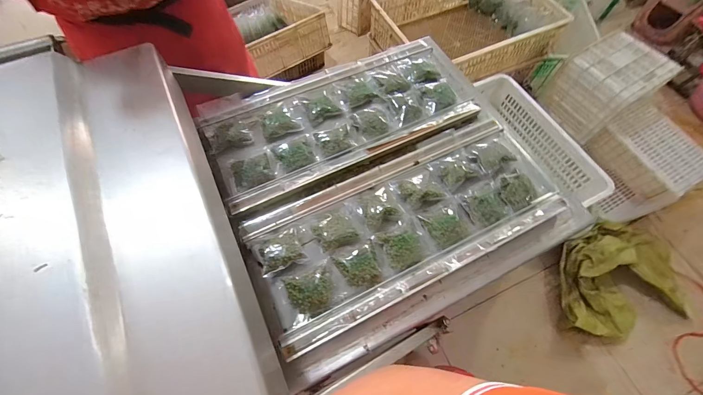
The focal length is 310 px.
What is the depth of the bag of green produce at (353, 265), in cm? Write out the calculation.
Endpoints: (348, 246), (367, 289)
Real size ≈ 8.5 cm
Size in the image = sqrt((367 - 348)^2 + (289 - 246)^2) = 47 px
Distance = focal length * real size / size in the image = 310 * 8.5 / 47 = 56.1 cm
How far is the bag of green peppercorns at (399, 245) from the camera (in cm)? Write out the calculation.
Endpoints: (391, 227), (412, 266)
Real size ≈ 8.2 cm
Size in the image = sqrt((412 - 391)^2 + (266 - 227)^2) = 44 px
Distance = focal length * real size / size in the image = 310 * 8.2 / 44 = 57.8 cm
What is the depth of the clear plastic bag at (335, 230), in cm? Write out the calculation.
Endpoints: (324, 212), (343, 247)
Real size ≈ 7.6 cm
Size in the image = sqrt((343 - 324)^2 + (247 - 212)^2) = 40 px
Distance = focal length * real size / size in the image = 310 * 7.6 / 40 = 58.9 cm
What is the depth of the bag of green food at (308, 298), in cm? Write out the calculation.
Endpoints: (302, 267), (315, 317)
Real size ≈ 8.9 cm
Size in the image = sqrt((315 - 302)^2 + (317 - 267)^2) = 52 px
Distance = focal length * real size / size in the image = 310 * 8.9 / 52 = 53.1 cm
